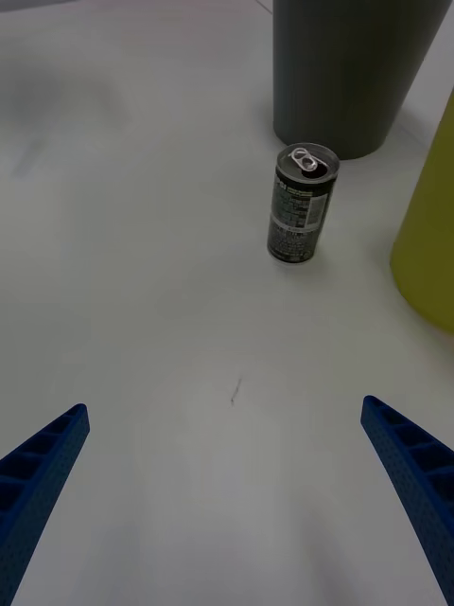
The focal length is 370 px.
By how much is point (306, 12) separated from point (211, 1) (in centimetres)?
55.1

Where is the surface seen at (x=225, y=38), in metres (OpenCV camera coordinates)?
(0.005, -0.487, 0.669)

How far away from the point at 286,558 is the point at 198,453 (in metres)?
0.089

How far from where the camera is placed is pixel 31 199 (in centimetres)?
42.7

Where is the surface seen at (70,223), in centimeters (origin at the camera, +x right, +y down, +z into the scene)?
(-16.7, -9.0, 40.5)

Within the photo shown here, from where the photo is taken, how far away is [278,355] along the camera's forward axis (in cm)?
32.2

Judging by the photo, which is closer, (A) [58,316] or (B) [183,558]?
(B) [183,558]

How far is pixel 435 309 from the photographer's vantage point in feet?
1.068

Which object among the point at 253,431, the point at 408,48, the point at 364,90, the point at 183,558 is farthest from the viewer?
the point at 364,90

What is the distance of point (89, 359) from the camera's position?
31.6 cm

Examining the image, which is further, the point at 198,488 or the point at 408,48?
the point at 408,48

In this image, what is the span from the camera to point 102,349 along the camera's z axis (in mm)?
321

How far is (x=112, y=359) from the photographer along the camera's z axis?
0.316 meters

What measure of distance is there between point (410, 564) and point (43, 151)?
56.5 centimetres

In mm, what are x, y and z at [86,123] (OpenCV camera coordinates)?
(-191, -255, 515)

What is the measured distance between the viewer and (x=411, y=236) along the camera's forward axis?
0.322 m

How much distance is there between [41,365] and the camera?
0.312 meters

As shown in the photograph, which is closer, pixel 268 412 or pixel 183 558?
pixel 183 558

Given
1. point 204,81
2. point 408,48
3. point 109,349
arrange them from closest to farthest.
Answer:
point 109,349 < point 408,48 < point 204,81

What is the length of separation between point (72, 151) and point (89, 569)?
1.499ft

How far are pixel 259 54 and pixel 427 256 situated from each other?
52.0 centimetres

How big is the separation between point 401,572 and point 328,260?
0.262m

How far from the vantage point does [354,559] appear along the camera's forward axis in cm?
24.1
